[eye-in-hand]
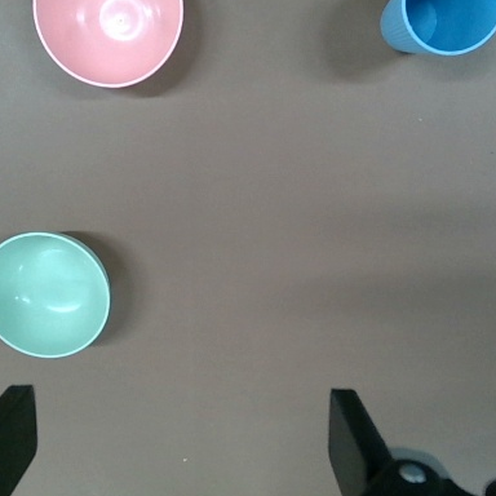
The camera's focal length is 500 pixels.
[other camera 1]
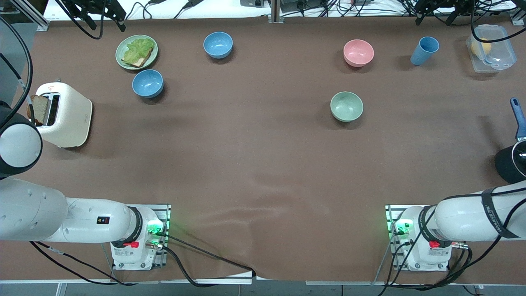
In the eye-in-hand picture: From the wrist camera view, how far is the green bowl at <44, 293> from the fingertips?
43.4 centimeters
